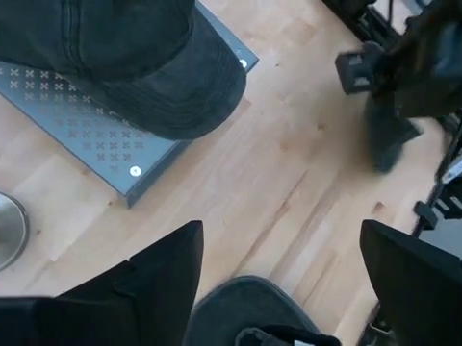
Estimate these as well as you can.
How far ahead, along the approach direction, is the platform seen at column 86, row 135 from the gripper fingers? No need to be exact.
Close to 185 mm.
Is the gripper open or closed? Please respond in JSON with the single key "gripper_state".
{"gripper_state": "open"}
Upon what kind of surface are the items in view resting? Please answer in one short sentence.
The items are resting on a light wooden surface.
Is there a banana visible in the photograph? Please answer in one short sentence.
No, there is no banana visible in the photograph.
